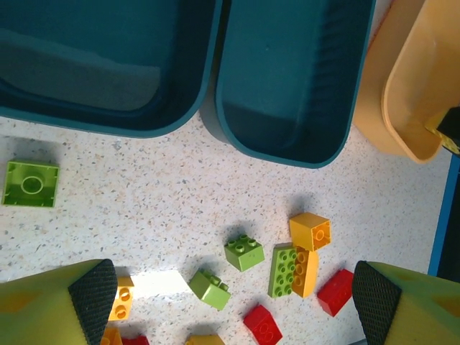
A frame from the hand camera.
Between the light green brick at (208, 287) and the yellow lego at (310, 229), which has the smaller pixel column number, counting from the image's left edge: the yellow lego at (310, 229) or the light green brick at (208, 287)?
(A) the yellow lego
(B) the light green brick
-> (B)
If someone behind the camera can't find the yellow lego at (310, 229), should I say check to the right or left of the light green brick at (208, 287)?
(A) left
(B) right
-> (B)
